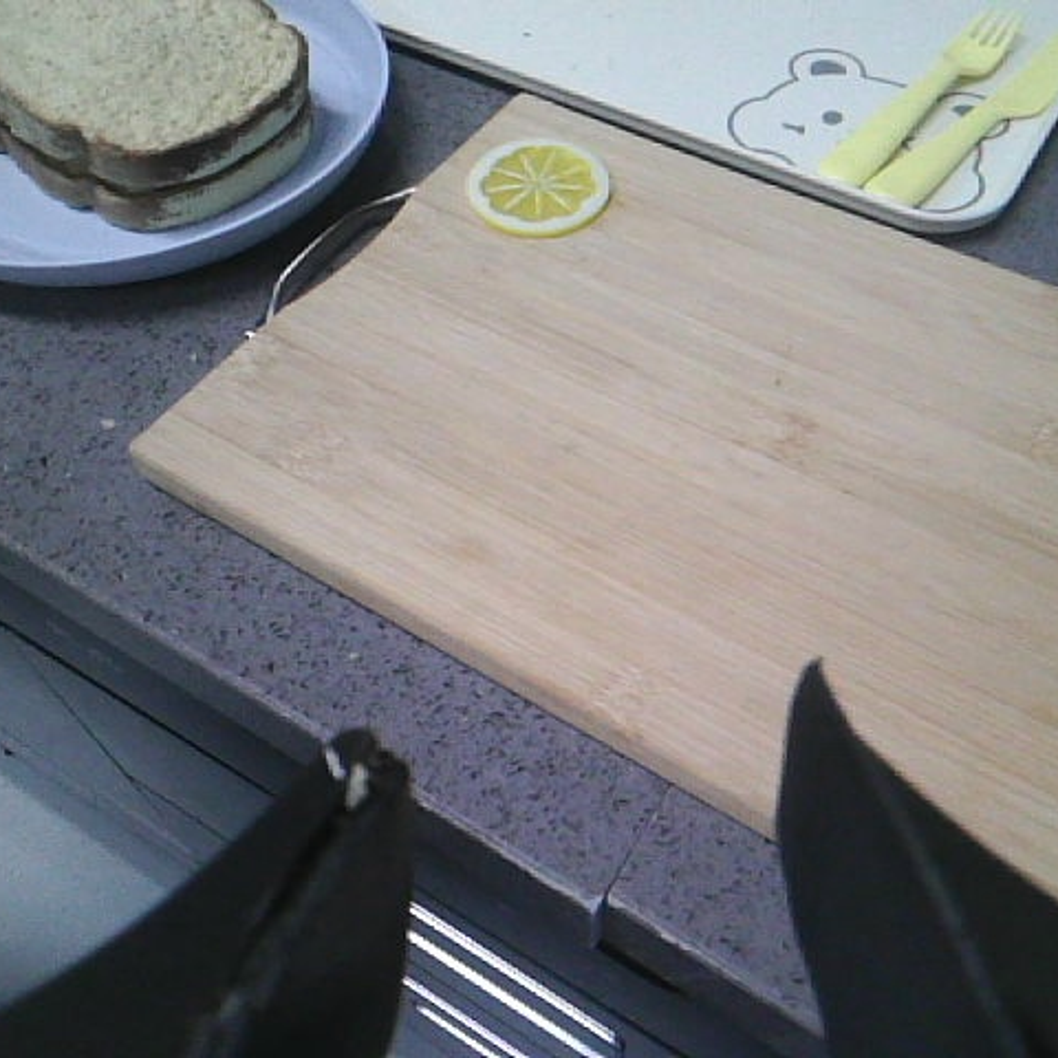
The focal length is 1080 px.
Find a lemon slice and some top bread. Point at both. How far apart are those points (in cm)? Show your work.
Lemon slice: pixel (536, 188), depth ≈ 43.3 cm
Top bread: pixel (135, 93), depth ≈ 41.9 cm
Offset in the image plane ≈ 15.6 cm
Depth offset = 43.3 - 41.9 = 1.4 cm
Total distance = sqrt(offset in the image plane^2 + depth offset^2) = sqrt(15.6^2 + 1.4^2) = 15.7 cm
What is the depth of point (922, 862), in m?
0.082
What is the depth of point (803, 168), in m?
0.449
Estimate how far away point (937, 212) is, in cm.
43.4
